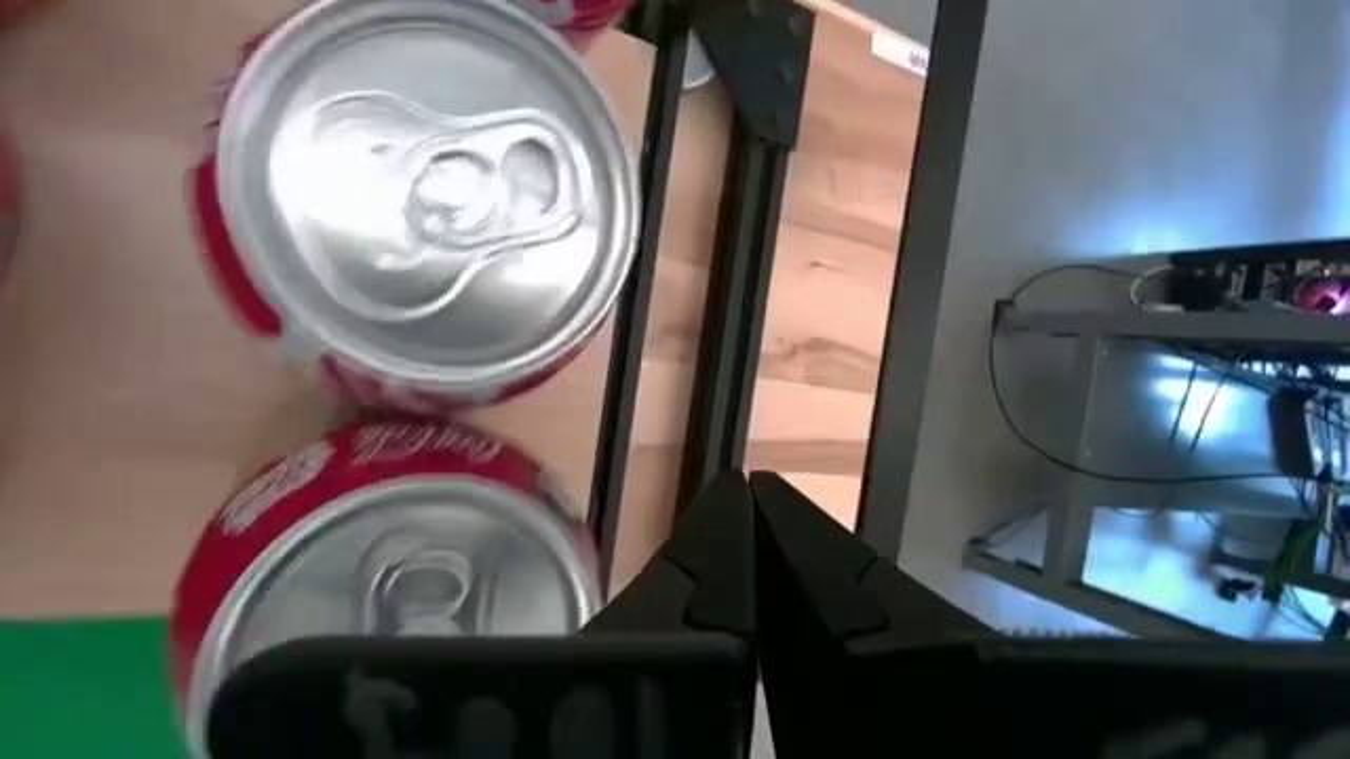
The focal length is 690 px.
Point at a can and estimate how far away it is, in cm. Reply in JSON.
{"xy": [414, 176], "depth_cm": 8.8}
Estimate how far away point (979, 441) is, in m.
1.469
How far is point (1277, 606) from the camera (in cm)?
205.8
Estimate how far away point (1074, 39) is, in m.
1.468
